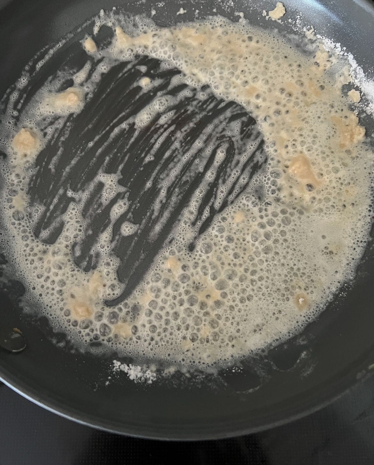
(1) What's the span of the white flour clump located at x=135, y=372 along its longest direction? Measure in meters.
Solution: I'd put the white flour clump located at x=135, y=372 at 0.027 m.
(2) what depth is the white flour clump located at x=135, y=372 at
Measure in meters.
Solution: Estimated at 0.328 m.
